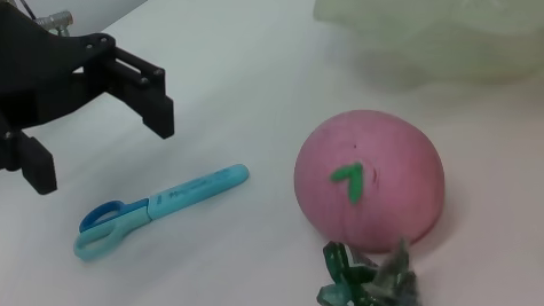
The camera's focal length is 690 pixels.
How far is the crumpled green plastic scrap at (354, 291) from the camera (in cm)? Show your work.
Actual size ~ 4.1 cm
Edge pixels: (318, 291), (417, 291)
Apparent size = 417 - 318 = 99 px
Distance = focal length * actual size / apparent size = 690 * 4.1 / 99 = 28.6 cm
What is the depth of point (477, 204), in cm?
32.8
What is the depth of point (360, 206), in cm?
31.2
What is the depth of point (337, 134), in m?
0.33
